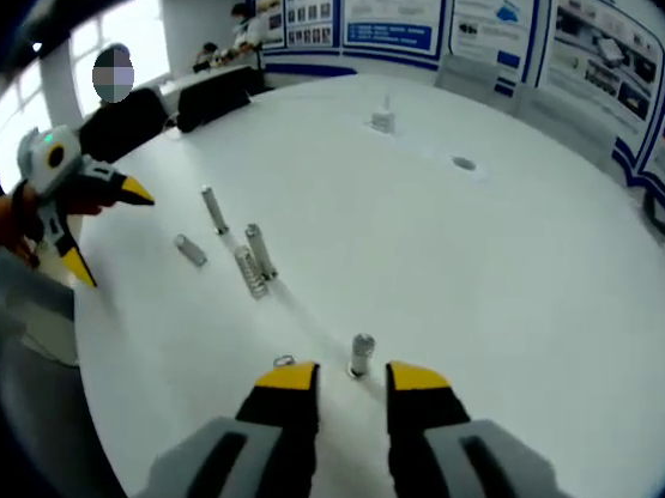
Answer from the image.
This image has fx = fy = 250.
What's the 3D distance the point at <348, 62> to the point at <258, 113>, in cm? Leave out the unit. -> 242.0
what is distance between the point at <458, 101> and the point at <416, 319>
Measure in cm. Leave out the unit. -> 79.7
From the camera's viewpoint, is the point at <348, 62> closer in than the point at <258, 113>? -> nope
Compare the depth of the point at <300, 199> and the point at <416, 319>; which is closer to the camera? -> point at <416, 319>
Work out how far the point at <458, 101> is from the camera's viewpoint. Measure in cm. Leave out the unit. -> 65.4
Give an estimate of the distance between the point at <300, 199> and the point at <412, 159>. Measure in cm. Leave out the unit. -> 18.8
